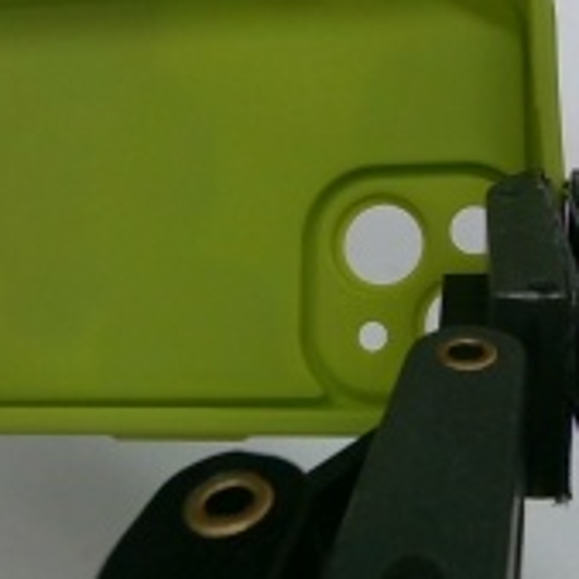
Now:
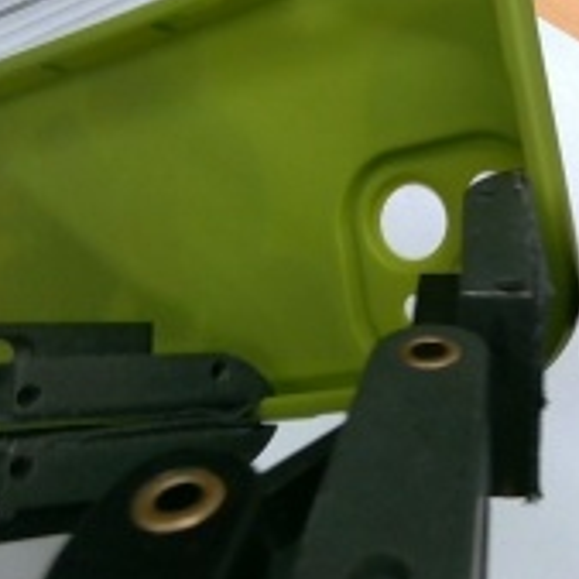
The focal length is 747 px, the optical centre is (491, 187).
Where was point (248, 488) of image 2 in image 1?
on the gripper
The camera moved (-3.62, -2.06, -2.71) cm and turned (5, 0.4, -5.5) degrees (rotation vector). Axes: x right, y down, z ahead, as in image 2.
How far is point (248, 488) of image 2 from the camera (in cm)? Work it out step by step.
Same point in image 1: it moves with the camera, so can't triangulate
Depth by eye ≈ 5.4 cm
